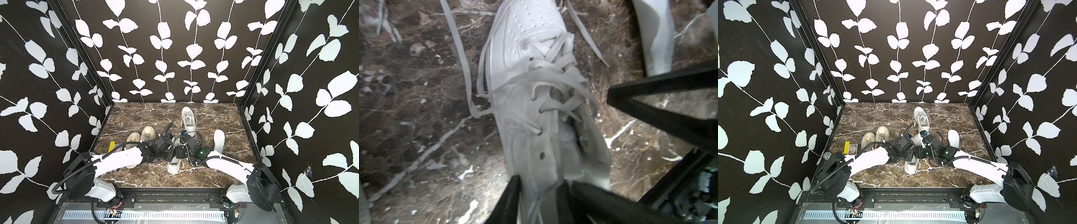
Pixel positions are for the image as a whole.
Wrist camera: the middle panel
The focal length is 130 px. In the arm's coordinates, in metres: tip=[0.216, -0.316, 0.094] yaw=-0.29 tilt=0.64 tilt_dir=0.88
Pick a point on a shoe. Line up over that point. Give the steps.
Shoe: at (534, 96)
Where the gripper would land: (518, 155)
Offset right in the picture ≈ -0.004 m
Offset up in the picture ≈ 0.057 m
Picture right, in the arm's axes = (cos(yaw), sin(yaw)) = (cos(-0.29), sin(-0.29)) = (0.958, -0.286)
Picture up, in the arm's axes = (-sin(yaw), cos(yaw)) = (0.286, 0.958)
Move = offset right · picture right + offset up · picture up = -0.004 · (0.958, -0.286) + 0.057 · (0.286, 0.958) = (0.012, 0.056) m
Goal = tip + move = (0.216, -0.316) + (0.012, 0.056) = (0.228, -0.260) m
Distance to move = √(0.012² + 0.056²) = 0.057 m
Lined up before the move (within 0.02 m)? 0.057 ≥ 0.02, so no
